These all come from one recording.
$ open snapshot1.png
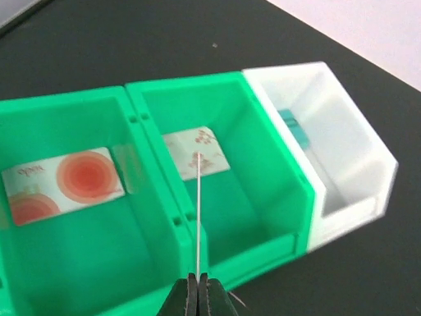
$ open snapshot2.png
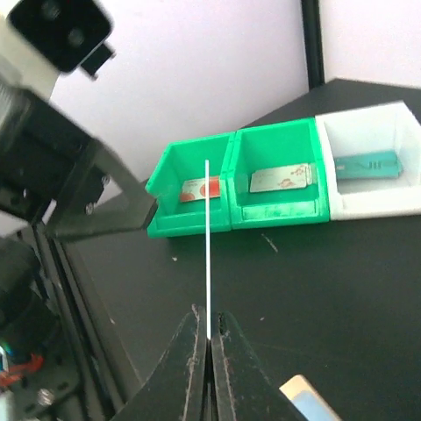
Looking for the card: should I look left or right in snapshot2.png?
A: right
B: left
A
